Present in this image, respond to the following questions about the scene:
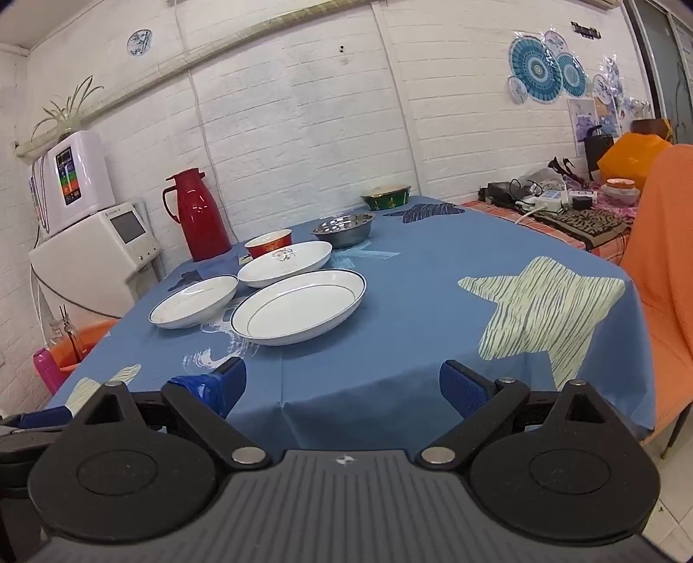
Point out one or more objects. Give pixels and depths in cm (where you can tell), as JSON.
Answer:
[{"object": "red bowl", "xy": [269, 244]}, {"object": "steel bowl", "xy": [344, 229]}, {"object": "cluttered side table", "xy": [559, 208], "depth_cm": 83.5}, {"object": "orange-draped chair", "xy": [663, 268]}, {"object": "blue-rimmed plate", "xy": [299, 306], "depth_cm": 43.2}, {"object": "red thermos jug", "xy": [198, 215], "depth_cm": 92.1}]

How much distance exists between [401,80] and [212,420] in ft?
3.872

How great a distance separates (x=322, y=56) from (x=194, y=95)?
45.3cm

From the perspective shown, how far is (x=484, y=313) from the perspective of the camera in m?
0.321

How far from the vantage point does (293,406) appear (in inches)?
10.49

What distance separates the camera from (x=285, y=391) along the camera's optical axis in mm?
284

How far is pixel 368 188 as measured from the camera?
1080 millimetres

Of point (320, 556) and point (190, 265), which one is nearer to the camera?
point (320, 556)

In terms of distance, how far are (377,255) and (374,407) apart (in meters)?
0.345

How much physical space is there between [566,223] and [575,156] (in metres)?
0.764

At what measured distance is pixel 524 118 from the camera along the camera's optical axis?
1.055 meters

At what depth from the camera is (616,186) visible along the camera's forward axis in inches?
29.80

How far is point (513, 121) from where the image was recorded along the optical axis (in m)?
1.056

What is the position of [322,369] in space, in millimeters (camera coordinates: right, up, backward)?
(-22, -84, -303)

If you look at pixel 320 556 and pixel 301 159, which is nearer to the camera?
pixel 320 556

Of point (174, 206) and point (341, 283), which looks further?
point (174, 206)

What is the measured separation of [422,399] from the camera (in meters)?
0.272

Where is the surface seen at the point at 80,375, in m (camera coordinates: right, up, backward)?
(-0.455, -0.160, -0.397)
